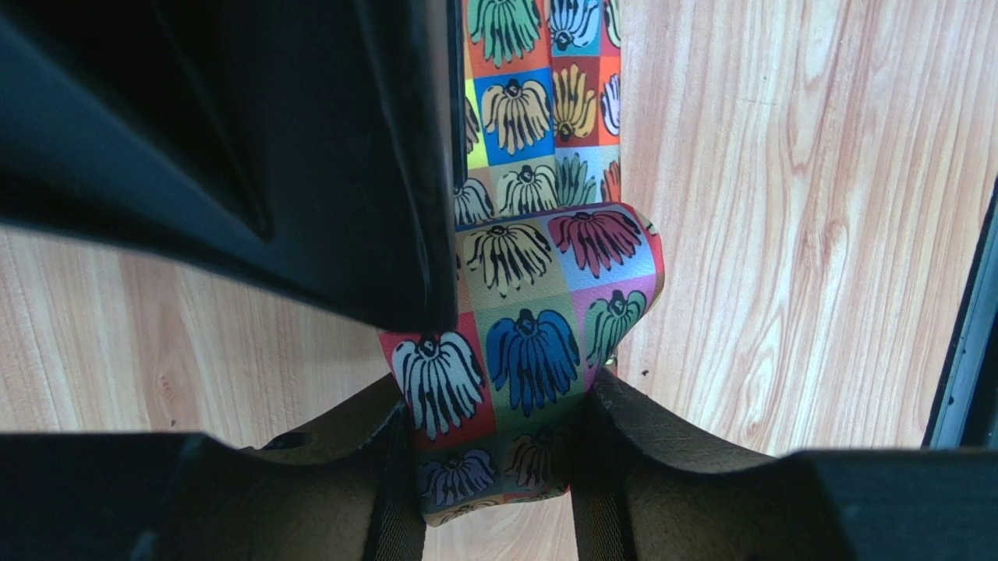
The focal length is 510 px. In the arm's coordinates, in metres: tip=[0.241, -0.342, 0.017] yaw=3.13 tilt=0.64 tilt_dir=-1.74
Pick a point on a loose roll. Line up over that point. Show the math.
Loose roll: at (534, 333)
Where the gripper would land: (503, 349)
Offset right in the image ≈ 0.001 m
Offset up in the image ≈ 0.022 m
Image right, in the arm's axes = (cos(yaw), sin(yaw)) = (cos(3.13), sin(3.13)) = (-1.000, 0.012)
Image up, in the arm's axes = (-sin(yaw), cos(yaw)) = (-0.012, -1.000)
Move = offset right * image right + offset up * image up = 0.001 * (-1.000, 0.012) + 0.022 * (-0.012, -1.000) = (-0.001, -0.022) m
Target = tip + move = (0.241, -0.342) + (-0.001, -0.022) = (0.240, -0.364) m
Length of the move = sqrt((-0.001)^2 + (-0.022)^2) = 0.022 m
Lined up to begin with (within 0.02 m)? 0.022 >= 0.02, so no
